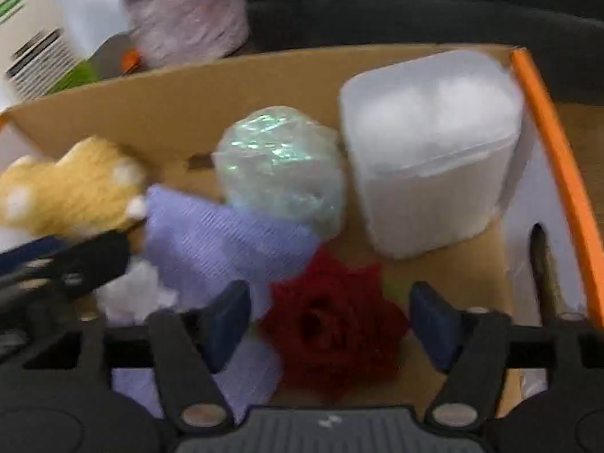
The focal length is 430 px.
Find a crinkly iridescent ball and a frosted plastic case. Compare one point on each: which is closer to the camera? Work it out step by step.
Crinkly iridescent ball: pixel (281, 165), depth ≈ 18.7 cm
Frosted plastic case: pixel (430, 154), depth ≈ 15.5 cm
Comparison: 15.5 < 18.7
Answer: frosted plastic case
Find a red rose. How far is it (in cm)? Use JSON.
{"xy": [336, 326], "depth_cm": 15.8}
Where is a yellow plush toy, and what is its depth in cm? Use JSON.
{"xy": [66, 194], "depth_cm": 19.6}
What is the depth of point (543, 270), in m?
0.148
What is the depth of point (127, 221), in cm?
20.9
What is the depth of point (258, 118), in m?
0.189
